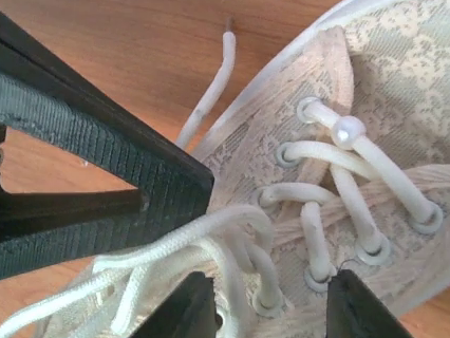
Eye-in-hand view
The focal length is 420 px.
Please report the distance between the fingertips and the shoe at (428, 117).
about 7.3 cm
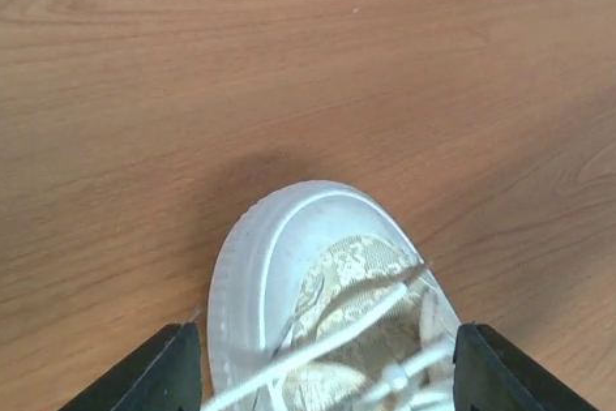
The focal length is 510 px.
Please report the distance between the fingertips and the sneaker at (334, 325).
about 10.0 cm
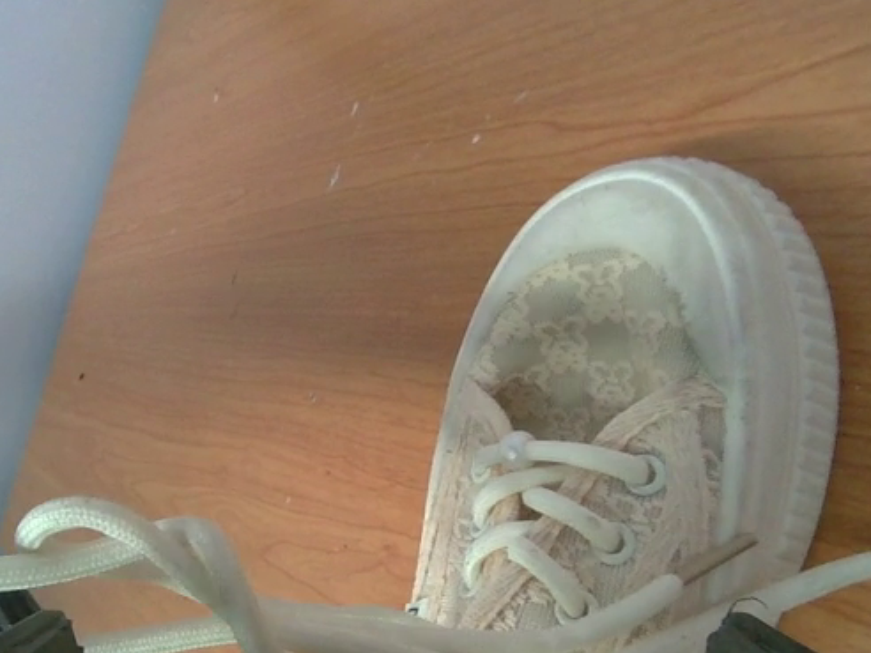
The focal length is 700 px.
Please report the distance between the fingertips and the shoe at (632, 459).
about 7.6 cm
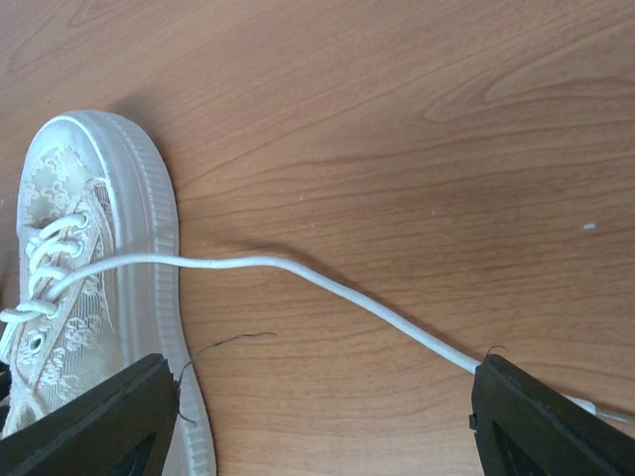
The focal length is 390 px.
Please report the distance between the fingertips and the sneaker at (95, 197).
about 16.6 cm
